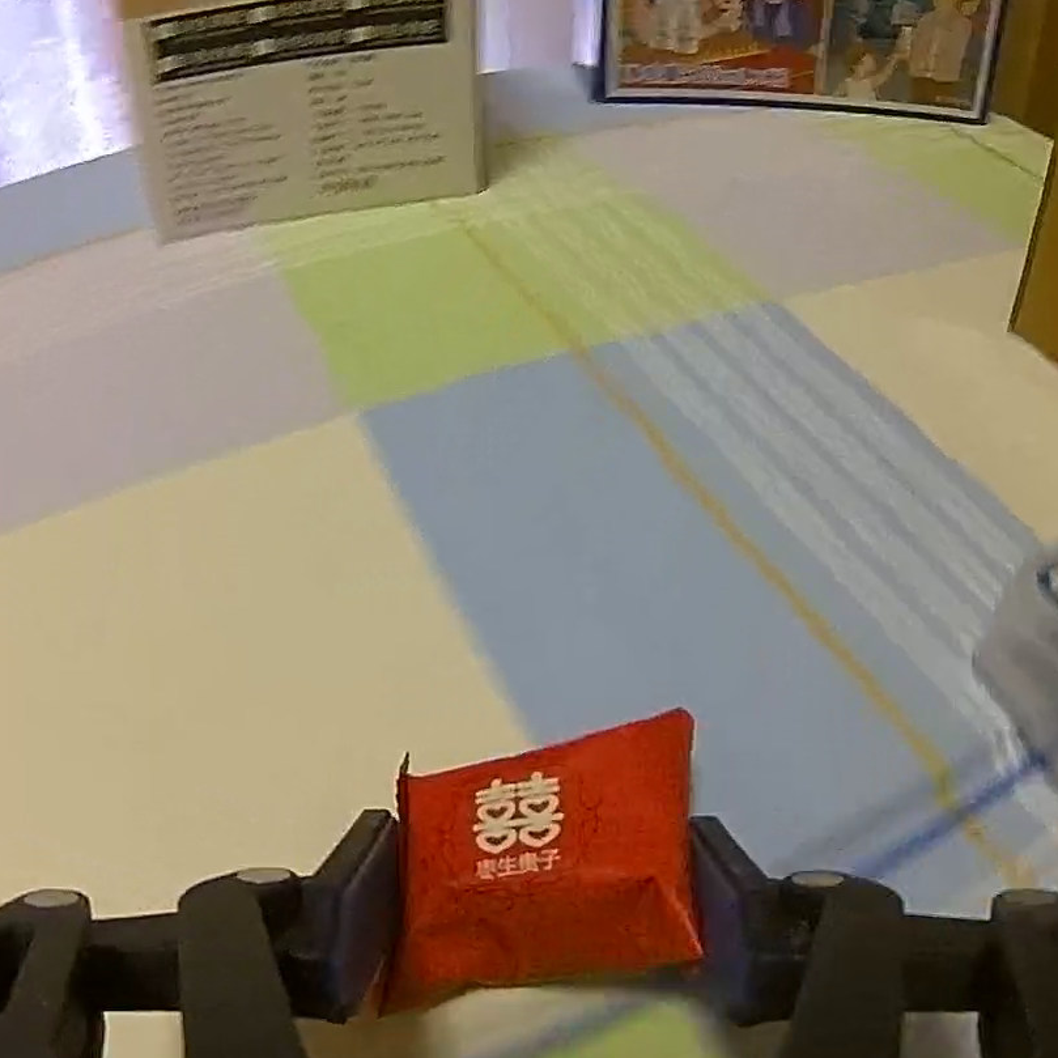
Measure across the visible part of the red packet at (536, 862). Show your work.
True size ~ 3.5 cm
Opposite edges: (520, 755), (555, 981)
Size in pixels = sqrt((555 - 520)**2 + (981 - 755)**2) = 229 px
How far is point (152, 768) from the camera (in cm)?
17.9
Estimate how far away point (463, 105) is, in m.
0.330
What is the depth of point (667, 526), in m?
0.228
